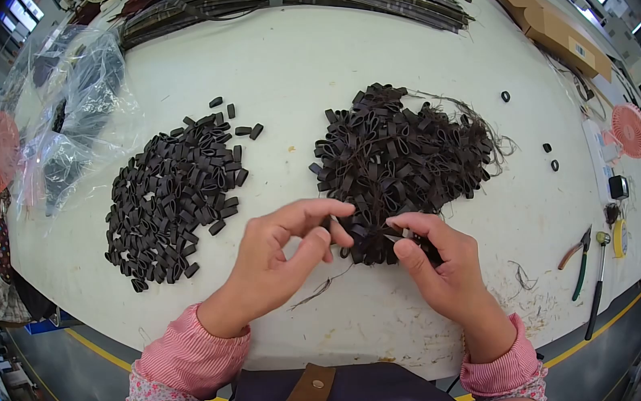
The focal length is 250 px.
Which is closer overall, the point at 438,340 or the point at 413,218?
the point at 413,218

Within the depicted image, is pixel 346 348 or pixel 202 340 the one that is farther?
pixel 346 348

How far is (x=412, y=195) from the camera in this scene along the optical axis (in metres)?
0.28

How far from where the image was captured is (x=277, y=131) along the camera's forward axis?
0.32 metres

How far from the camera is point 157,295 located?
0.895 feet

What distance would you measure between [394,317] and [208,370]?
22.1cm

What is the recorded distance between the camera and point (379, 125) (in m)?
0.30

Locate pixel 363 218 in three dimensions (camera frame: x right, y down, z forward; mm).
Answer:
(47, 20, 269)

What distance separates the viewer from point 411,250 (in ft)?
0.68

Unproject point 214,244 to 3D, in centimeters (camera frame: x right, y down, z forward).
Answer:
(-13.4, 5.4, 28.9)

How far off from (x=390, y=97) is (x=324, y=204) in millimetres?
206

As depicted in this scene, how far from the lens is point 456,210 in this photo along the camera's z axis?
0.29 m

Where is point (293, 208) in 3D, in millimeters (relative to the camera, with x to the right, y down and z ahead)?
(-21, 6, 195)

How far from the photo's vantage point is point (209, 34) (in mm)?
386

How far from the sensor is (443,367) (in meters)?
0.24

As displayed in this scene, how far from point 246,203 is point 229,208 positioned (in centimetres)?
2.3

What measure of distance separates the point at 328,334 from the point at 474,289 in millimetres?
173

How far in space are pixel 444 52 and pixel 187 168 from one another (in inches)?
18.72

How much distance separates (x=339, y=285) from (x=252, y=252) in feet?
0.44

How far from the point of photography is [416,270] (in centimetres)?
20.2
